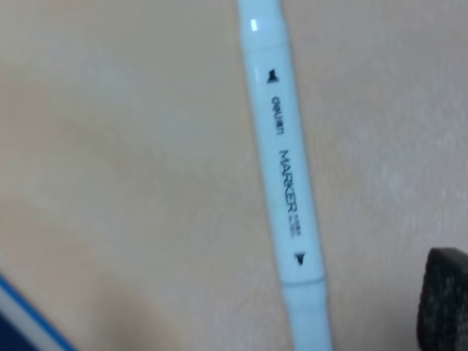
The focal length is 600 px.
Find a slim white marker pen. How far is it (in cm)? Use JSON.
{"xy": [264, 34], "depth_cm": 19.1}
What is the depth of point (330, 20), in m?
0.201
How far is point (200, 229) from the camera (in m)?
0.212
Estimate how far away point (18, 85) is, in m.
0.203
